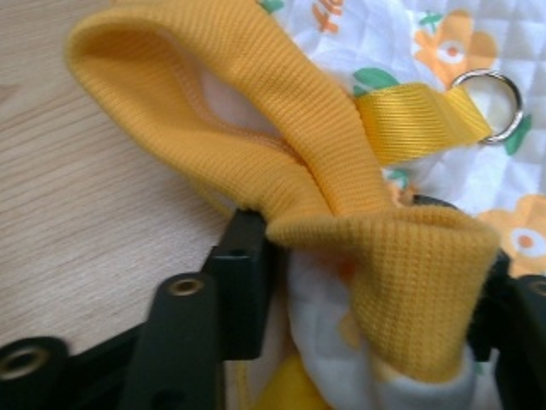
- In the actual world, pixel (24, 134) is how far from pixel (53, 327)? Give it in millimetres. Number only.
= 67
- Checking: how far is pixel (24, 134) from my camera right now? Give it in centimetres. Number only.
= 13.2
